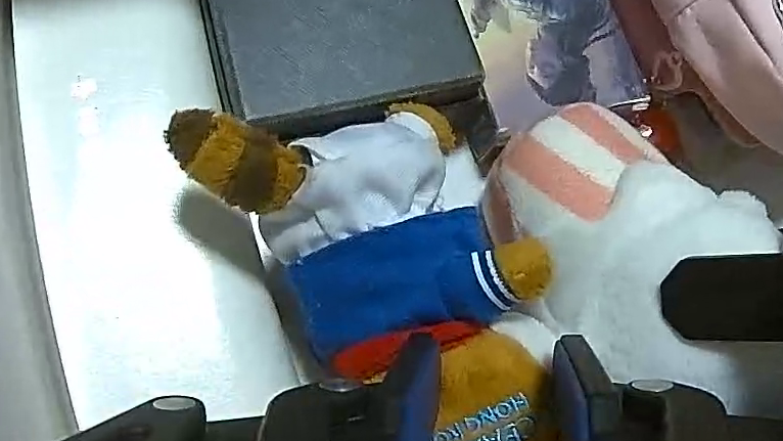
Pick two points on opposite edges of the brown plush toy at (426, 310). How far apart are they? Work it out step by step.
Physical span ≈ 5.6 cm
Endpoints: (326, 366), (543, 247)
Span in the image = sqrt((543 - 326)^2 + (366 - 247)^2) = 247 px
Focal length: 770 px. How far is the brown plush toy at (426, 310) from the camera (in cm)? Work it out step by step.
Depth = focal length * physical span / span in the image = 770 * 5.6 / 247 = 17.5 cm
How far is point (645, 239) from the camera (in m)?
0.177
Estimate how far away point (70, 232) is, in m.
0.165
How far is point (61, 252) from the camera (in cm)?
16.3
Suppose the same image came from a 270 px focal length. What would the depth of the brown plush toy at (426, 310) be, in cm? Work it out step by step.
Depth = focal length * physical span / span in the image = 270 * 5.6 / 247 = 6.1 cm
